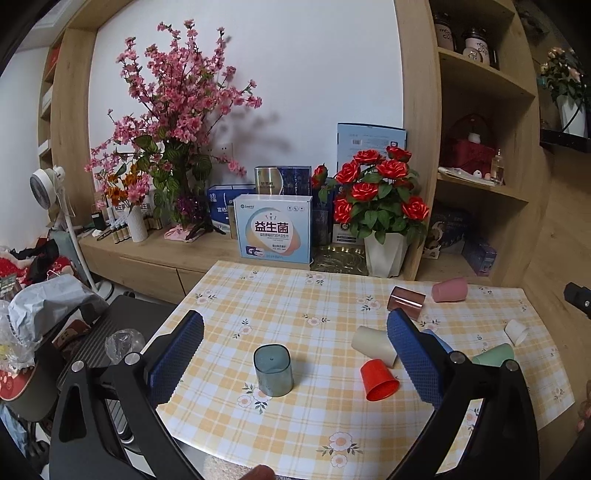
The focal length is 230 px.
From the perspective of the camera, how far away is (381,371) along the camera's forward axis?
344mm

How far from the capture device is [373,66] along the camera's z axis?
68.4 centimetres

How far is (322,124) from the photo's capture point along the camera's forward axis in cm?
85.9

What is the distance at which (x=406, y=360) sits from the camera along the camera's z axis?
0.09 metres

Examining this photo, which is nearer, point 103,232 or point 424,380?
point 424,380

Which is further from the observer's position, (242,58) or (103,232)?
(103,232)

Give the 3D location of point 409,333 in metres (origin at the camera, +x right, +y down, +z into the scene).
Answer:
(0.052, 0.040, 0.088)

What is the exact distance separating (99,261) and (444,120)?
2016mm

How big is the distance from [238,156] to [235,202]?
356 millimetres

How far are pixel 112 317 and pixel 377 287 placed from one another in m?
1.05

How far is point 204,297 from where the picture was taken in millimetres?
620

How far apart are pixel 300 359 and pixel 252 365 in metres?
0.10

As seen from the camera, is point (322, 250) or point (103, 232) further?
point (103, 232)

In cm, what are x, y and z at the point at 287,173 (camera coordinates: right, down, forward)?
(-2.4, -26.5, 81.4)

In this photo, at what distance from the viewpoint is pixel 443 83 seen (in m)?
0.58

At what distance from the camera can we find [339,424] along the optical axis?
30.1 centimetres

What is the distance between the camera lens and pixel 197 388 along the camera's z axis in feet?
1.18

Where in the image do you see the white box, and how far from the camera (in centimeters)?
[272, 229], 80.1 centimeters

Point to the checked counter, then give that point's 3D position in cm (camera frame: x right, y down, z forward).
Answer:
(295, 424), at (0.3, 31.2, 30.5)
